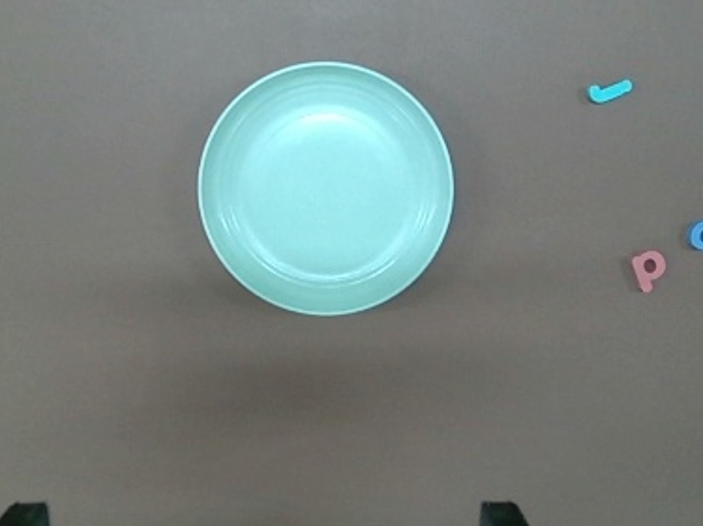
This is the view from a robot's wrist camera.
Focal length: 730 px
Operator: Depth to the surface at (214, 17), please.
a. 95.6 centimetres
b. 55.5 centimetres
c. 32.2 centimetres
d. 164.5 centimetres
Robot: b
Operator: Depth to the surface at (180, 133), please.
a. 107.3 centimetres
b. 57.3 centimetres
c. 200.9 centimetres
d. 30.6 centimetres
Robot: b
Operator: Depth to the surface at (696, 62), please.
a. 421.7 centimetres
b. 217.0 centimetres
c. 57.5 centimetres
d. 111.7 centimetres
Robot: c
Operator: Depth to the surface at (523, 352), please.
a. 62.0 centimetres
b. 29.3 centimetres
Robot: a
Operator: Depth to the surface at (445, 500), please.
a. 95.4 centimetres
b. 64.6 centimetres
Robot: b
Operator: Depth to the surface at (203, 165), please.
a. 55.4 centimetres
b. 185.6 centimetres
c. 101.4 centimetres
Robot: a
